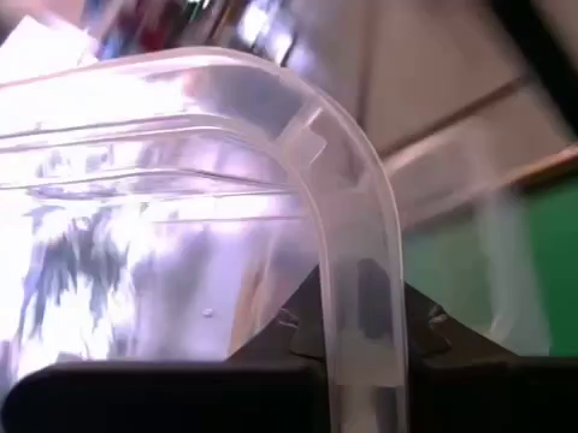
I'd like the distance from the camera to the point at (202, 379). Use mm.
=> Close to 35 mm.
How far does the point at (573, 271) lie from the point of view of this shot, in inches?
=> I'd say 16.3 in.
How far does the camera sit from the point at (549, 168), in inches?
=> Depth: 18.9 in.
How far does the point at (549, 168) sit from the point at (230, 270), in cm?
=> roughly 48.1 cm
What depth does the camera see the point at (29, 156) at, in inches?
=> It's 6.6 in away.
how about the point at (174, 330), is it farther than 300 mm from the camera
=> No
